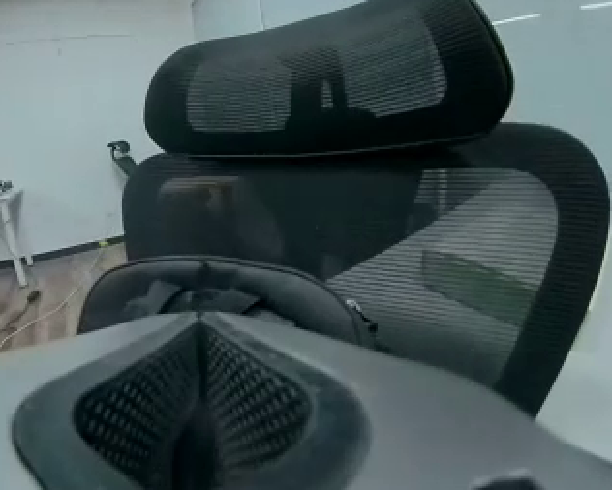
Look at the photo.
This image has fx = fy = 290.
Okay, point (99, 206) versus the bag at (241, 281): which one's closer to the camera? -> The bag at (241, 281).
Depth to point (111, 30), please. Give it in centimetres. -> 173cm.
Does the gap between the lens and point (31, 103) exceed 70cm? (yes/no) -> Yes.
How far away from the viewer does point (91, 122) sit? Give it in centimetres. -> 191cm.
How far do you reckon point (99, 206) is from the bag at (241, 281)? Give it in centimetres. -> 266cm.
Distance of point (148, 33) from the lens? Give it in centimetres. -> 196cm.
